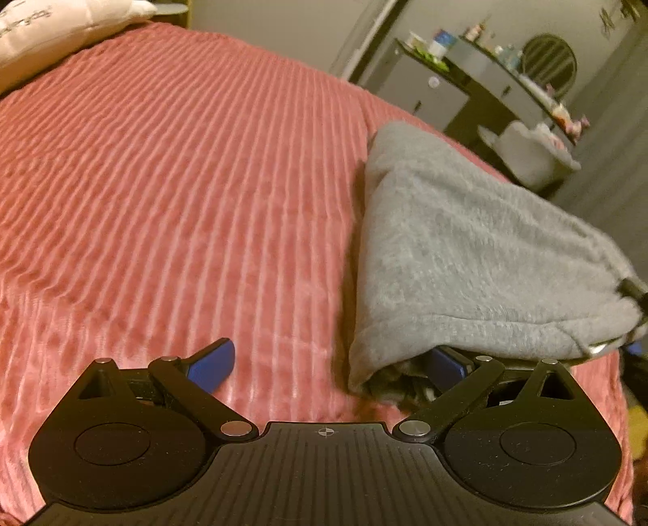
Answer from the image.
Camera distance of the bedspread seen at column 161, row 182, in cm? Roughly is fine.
Its depth is about 20 cm.
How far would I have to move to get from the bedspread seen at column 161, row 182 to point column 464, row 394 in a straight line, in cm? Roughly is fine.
About 23 cm, straight-line.
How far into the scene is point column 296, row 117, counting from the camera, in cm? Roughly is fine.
32 cm, roughly.
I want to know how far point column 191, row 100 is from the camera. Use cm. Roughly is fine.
26 cm.
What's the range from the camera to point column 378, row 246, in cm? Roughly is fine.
19 cm.
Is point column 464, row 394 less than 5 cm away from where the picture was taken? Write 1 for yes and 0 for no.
0
